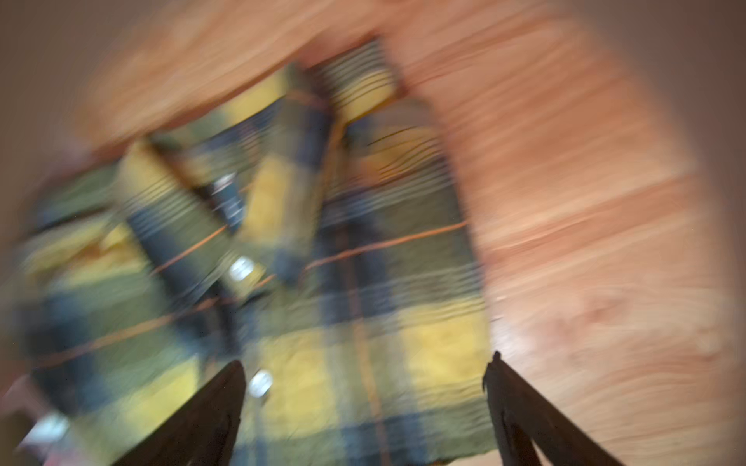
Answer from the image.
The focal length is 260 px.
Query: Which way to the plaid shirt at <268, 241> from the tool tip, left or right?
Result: left
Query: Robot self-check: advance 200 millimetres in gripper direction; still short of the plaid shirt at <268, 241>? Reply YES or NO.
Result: NO
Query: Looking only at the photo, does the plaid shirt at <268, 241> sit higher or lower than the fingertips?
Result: higher
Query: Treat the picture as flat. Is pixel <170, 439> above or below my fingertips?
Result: below
